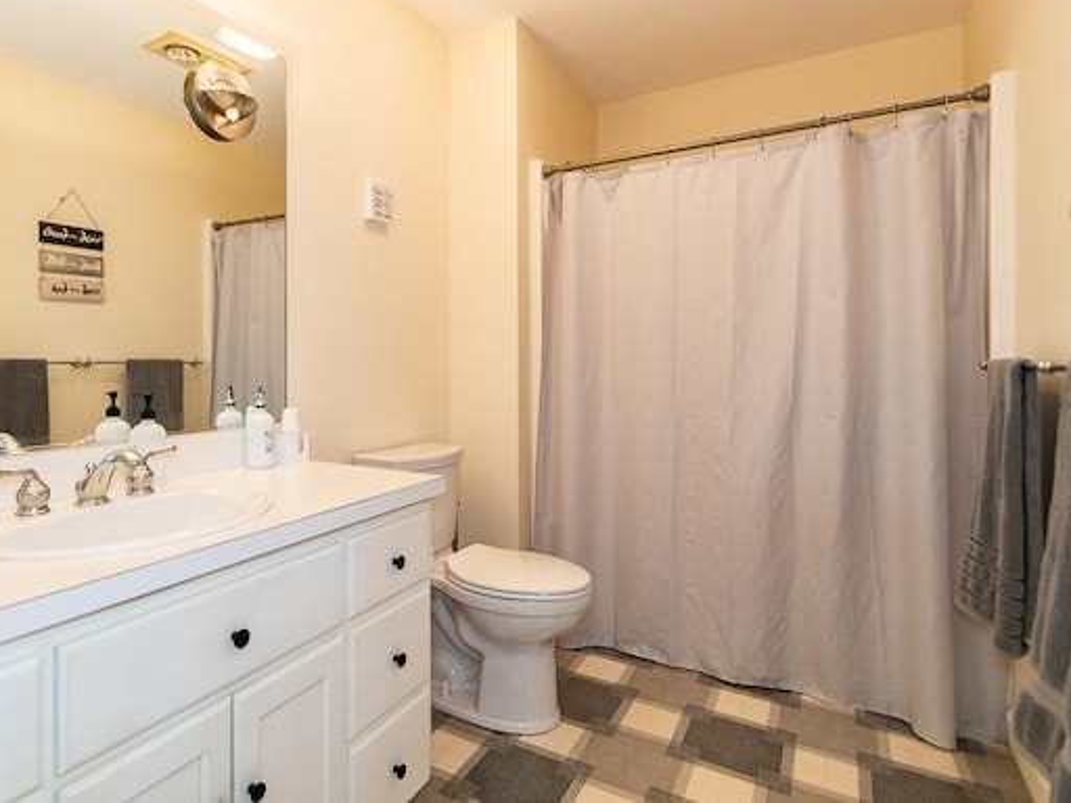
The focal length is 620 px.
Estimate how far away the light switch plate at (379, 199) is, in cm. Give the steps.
Endpoints: (378, 181), (378, 223)
Actual span: about 14.3 cm
Span in the image = 223 - 181 = 42 px
Distance = focal length * actual span / span in the image = 620 * 14.3 / 42 = 211.1 cm
